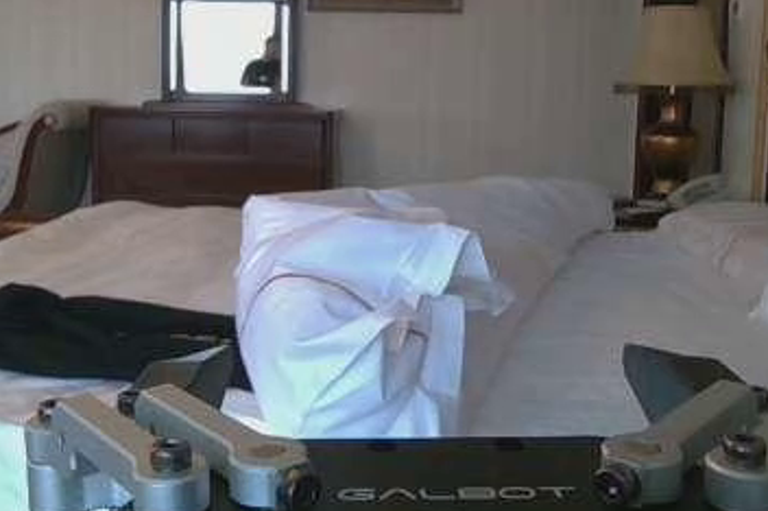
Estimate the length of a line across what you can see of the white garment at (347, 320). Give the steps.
Real size ≈ 26.3 cm
Edges: (235, 313), (464, 329)
Apparent size = √((464 − 235)² + (329 − 313)²) = 230 px
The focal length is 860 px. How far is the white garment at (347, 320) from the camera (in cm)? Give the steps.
Depth = focal length × real size / apparent size = 860 × 26.3 / 230 = 98.3 cm
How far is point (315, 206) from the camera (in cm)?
124.7
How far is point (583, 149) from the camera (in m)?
4.424
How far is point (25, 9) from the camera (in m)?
4.387
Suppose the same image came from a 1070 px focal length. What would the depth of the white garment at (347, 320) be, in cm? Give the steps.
Depth = focal length × real size / apparent size = 1070 × 26.3 / 230 = 122.4 cm
